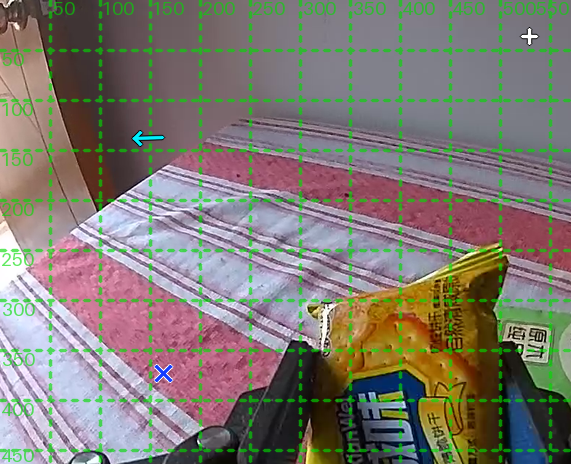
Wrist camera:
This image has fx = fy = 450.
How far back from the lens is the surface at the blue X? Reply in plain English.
I'd say 7.8 inches.
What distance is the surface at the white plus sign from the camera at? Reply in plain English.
Estimated at 10.4 inches.
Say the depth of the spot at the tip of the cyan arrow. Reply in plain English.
It's about 27.5 inches away.
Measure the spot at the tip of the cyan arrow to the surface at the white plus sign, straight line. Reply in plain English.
Around 23.8 inches.
